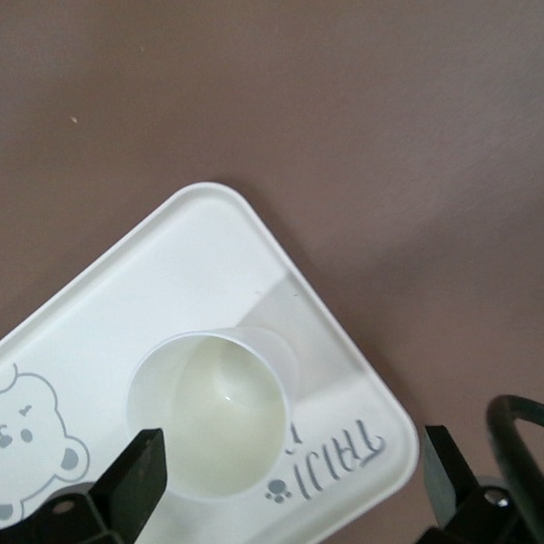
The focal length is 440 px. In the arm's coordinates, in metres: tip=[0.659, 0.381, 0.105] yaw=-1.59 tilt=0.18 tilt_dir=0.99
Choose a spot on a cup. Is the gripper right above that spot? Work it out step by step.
Cup: pixel (214, 388)
Where the gripper would land: (330, 367)
Gap right in the picture ≈ -0.070 m
Gap up in the picture ≈ -0.011 m
Picture right, in the arm's axes = (cos(yaw), sin(yaw)) = (cos(-1.59), sin(-1.59)) = (-0.019, -1.000)
Picture up, in the arm's axes = (-sin(yaw), cos(yaw)) = (1.000, -0.019)
Move = gap right * picture right + gap up * picture up = -0.070 * (-0.019, -1.000) + (-0.011) * (1.000, -0.019) = (-0.010, 0.070) m
Goal = tip + move = (0.659, 0.381) + (-0.010, 0.070) = (0.649, 0.451) m
Distance to move = sqrt((-0.010)^2 + 0.070^2) = 0.071 m
Lined up (within 0.02 m)? 0.071 >= 0.02, so no
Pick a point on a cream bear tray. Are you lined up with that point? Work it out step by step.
Cream bear tray: pixel (41, 427)
Where the gripper would land: (330, 367)
Gap right in the picture ≈ -0.199 m
Gap up in the picture ≈ -0.045 m
Picture right, in the arm's axes = (cos(yaw), sin(yaw)) = (cos(-1.59), sin(-1.59)) = (-0.019, -1.000)
Picture up, in the arm's axes = (-sin(yaw), cos(yaw)) = (1.000, -0.019)
Move = gap right * picture right + gap up * picture up = -0.199 * (-0.019, -1.000) + (-0.045) * (1.000, -0.019) = (-0.041, 0.200) m
Goal = tip + move = (0.659, 0.381) + (-0.041, 0.200) = (0.618, 0.581) m
Distance to move = sqrt((-0.041)^2 + 0.200^2) = 0.204 m
Lined up (within 0.02 m)? 0.204 >= 0.02, so no
